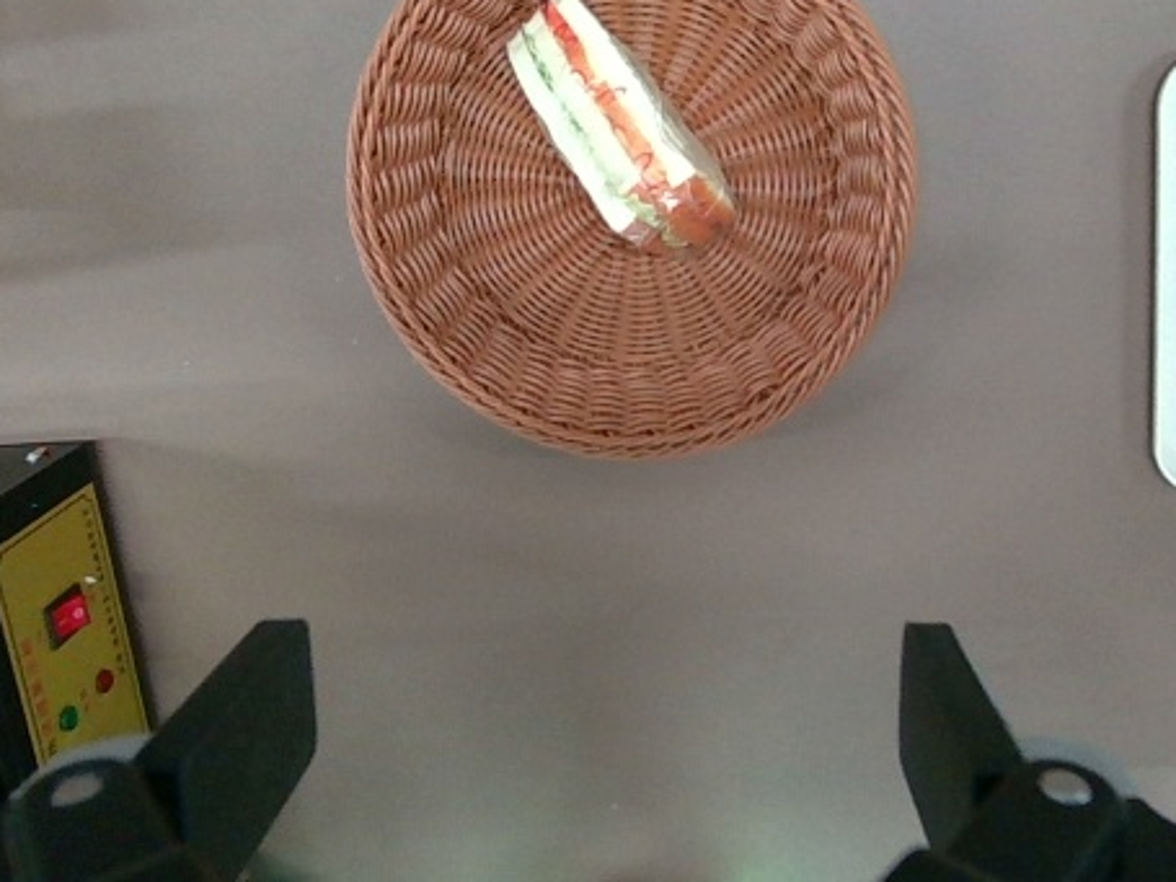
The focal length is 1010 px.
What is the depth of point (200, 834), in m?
0.115
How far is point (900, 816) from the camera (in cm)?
66.9
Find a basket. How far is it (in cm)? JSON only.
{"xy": [598, 347], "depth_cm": 57.8}
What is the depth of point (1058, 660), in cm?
64.0
